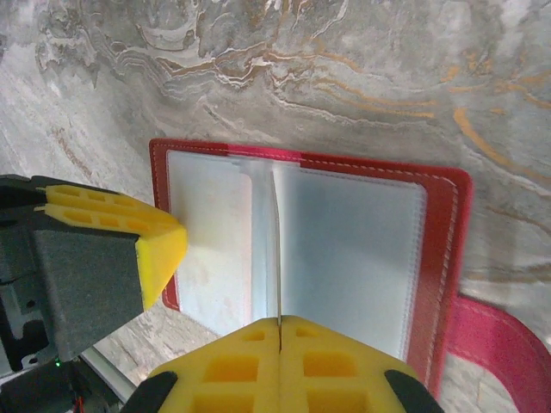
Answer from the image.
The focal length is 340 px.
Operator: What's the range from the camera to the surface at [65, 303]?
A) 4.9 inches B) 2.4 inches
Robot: A
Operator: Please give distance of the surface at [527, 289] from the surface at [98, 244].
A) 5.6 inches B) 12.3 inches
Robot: A
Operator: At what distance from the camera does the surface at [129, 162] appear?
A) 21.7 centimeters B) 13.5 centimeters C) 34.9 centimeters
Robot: A
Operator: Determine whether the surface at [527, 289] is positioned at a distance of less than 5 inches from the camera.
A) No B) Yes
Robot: B
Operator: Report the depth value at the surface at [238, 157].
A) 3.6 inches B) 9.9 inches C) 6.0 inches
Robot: C
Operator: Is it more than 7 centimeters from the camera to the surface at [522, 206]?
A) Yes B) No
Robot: A
